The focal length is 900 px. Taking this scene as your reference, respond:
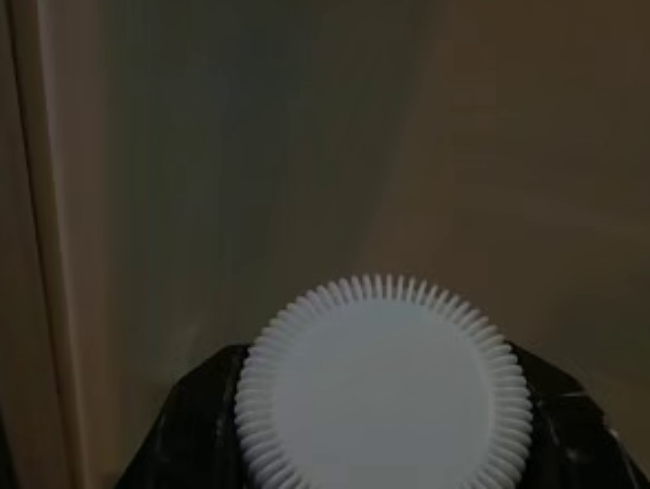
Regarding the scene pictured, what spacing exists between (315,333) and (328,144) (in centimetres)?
15.0

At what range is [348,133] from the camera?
0.23 metres

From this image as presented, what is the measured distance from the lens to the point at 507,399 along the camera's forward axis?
8.6 cm

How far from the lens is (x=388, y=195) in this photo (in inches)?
9.78

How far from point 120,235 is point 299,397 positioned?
17.2 cm

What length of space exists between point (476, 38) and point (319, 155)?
0.174ft

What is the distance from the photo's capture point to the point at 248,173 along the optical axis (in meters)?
0.25

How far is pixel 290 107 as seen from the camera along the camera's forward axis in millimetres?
230

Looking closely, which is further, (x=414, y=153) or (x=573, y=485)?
(x=414, y=153)

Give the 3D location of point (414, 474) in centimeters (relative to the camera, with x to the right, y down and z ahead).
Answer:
(0.8, 2.1, 8.1)

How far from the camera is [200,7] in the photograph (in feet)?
0.68

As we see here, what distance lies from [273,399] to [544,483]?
1.04 inches

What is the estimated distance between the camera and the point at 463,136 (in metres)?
0.23

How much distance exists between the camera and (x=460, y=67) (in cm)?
21.7

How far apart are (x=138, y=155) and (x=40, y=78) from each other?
0.112 feet

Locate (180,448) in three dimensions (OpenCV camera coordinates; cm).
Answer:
(-1.3, 1.8, 8.0)

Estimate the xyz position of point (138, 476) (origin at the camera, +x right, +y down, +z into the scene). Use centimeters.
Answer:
(-1.6, 2.0, 7.8)

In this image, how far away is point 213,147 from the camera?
0.24 metres
